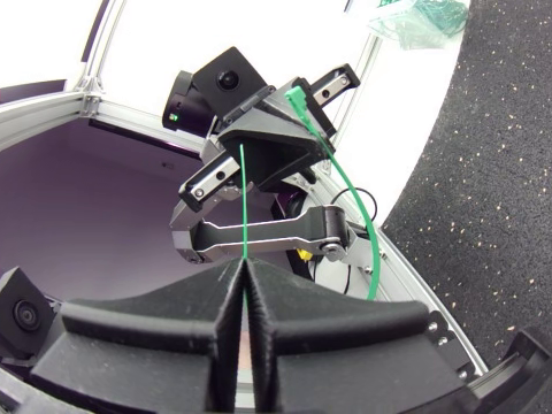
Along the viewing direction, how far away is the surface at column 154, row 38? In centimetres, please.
56.8 centimeters
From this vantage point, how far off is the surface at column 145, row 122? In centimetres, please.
63.0 centimeters
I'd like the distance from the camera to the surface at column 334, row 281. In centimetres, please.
60.0 centimeters
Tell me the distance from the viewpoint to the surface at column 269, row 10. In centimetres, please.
59.6 centimeters
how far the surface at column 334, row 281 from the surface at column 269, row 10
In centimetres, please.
75.0 centimeters
